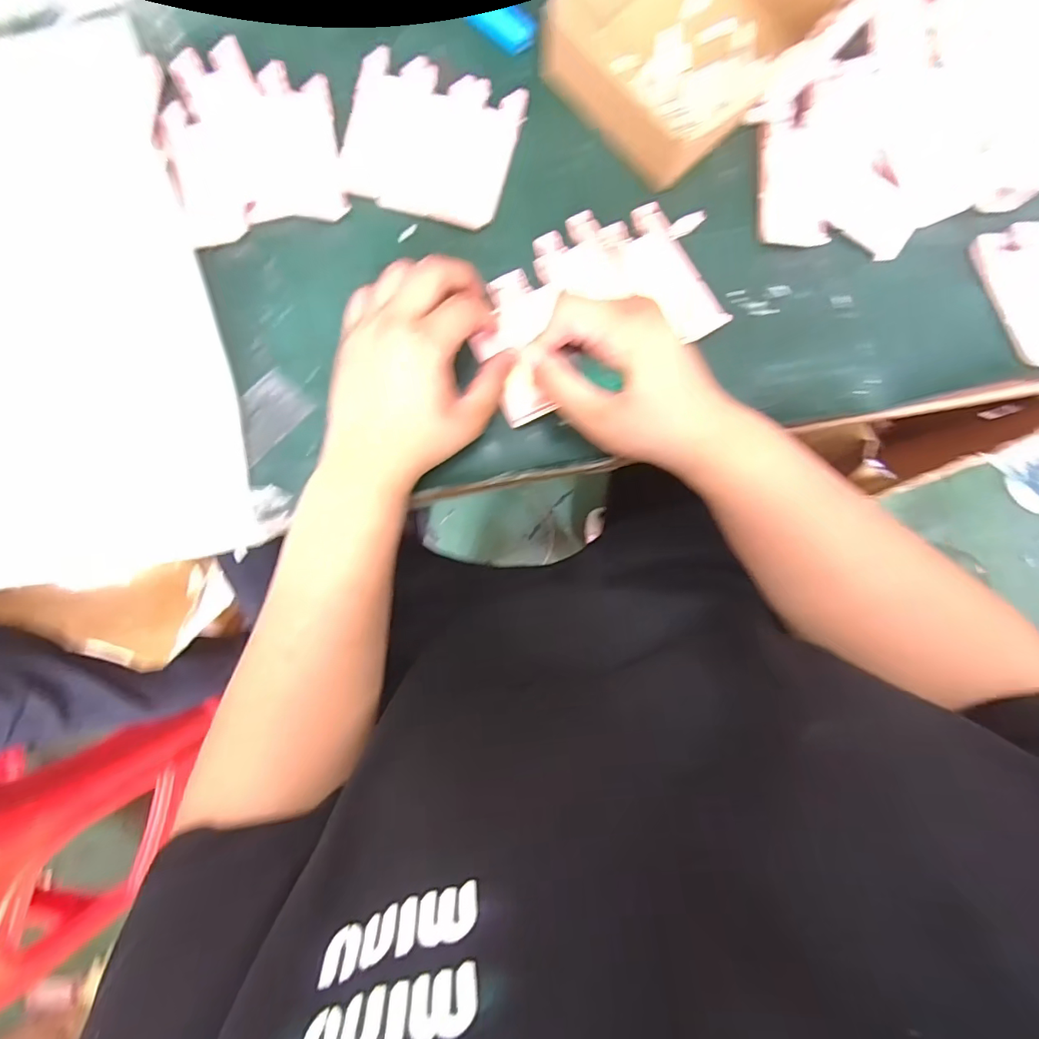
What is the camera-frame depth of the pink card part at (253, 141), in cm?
36.1
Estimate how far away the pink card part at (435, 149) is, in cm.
37.0
